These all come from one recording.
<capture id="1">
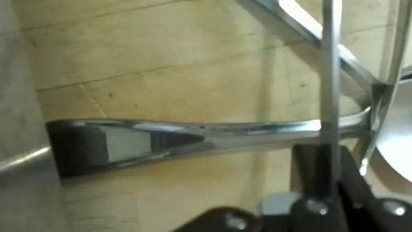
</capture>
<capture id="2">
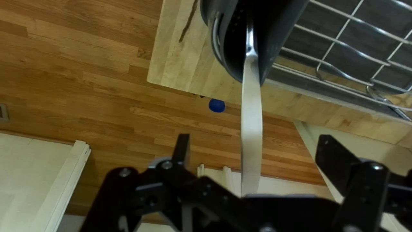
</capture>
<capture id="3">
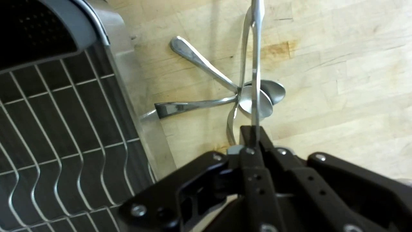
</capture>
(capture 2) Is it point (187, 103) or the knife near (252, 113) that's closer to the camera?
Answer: knife near (252, 113)
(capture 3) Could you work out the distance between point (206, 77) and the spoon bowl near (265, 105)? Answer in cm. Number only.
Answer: 9.0
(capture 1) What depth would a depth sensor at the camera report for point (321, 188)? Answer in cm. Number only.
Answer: 14.0
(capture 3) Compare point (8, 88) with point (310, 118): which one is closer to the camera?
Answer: point (8, 88)
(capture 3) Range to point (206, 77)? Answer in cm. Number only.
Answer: 32.9
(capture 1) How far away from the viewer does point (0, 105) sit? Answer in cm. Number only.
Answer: 14.3
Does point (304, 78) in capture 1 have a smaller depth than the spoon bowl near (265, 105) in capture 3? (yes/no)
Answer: Yes.
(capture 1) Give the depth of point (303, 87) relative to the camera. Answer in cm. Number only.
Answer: 22.0
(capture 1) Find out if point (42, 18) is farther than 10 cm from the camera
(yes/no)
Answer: Yes.
